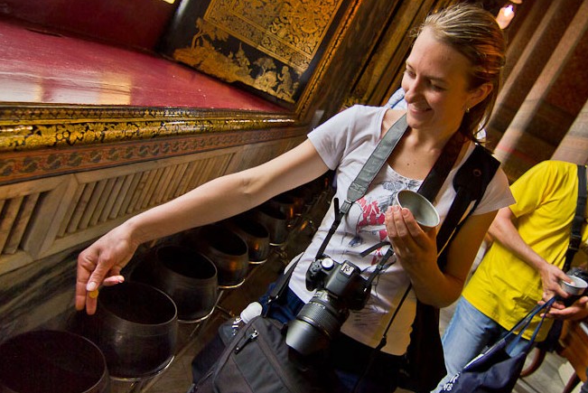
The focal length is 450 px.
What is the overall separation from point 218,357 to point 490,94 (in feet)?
3.57

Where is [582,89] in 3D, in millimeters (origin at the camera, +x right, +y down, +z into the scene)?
(5526, -2050, 8633)

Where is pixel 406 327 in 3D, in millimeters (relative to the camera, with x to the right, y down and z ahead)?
(328, 380, 1318)

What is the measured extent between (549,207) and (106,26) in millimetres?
2552

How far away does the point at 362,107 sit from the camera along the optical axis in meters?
1.35

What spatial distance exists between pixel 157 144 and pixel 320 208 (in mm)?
3373

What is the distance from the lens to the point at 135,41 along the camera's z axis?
2.60 m

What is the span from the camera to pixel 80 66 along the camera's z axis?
1619 millimetres

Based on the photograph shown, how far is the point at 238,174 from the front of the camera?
123 centimetres

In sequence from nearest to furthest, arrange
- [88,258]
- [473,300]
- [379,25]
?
[88,258] < [473,300] < [379,25]

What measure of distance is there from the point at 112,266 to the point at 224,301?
2011 millimetres

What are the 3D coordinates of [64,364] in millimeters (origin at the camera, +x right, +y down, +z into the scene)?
(-672, 491, 1324)

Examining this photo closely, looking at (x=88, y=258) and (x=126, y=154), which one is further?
(x=126, y=154)

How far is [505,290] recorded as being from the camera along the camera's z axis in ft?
8.06

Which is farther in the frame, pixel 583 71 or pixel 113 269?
pixel 583 71

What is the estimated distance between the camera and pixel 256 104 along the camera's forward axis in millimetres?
2853

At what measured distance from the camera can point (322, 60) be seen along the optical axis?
333cm

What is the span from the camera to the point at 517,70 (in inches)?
456

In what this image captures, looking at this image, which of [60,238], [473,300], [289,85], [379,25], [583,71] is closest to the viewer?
[60,238]

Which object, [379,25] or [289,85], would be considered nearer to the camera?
[289,85]

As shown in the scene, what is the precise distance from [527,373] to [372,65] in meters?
3.41

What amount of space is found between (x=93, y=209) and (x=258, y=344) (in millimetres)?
746

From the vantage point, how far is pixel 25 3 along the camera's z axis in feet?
6.22
